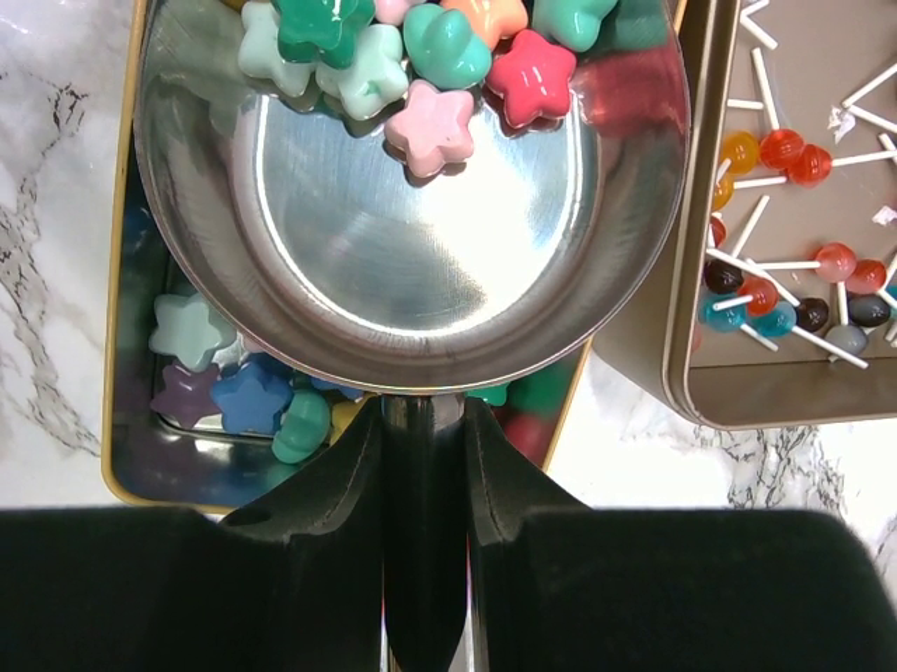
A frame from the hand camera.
The distance from the pink star at 430,132 to the scoop at 412,290 is 4.1 cm.
The photo places the pink star at 430,132 at a depth of 14.1 cm.
To fit around the pink star at 430,132, the fingers should spread 2.1 cm.
